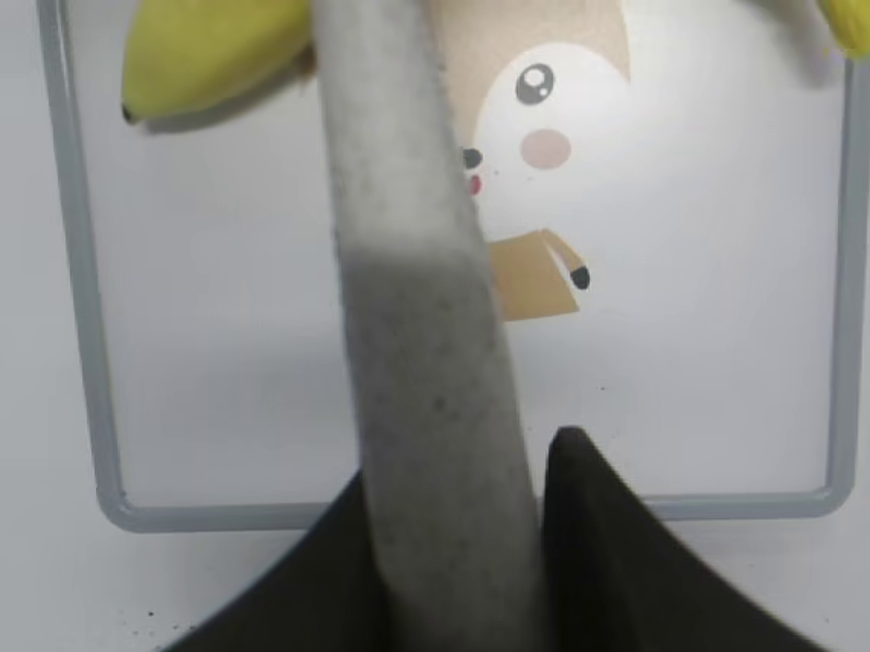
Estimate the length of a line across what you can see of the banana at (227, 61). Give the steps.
Physical span: about 3.9 cm
Endpoints: (125, 61), (291, 61)
Apparent span = 291 - 125 = 166 px
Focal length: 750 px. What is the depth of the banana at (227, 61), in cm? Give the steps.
Depth = focal length * physical span / apparent span = 750 * 3.9 / 166 = 17.6 cm
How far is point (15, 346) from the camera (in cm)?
22.5
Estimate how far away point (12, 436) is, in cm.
23.1
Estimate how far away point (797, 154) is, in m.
0.203
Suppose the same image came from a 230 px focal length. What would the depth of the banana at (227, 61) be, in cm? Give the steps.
Depth = focal length * physical span / apparent span = 230 * 3.9 / 166 = 5.4 cm
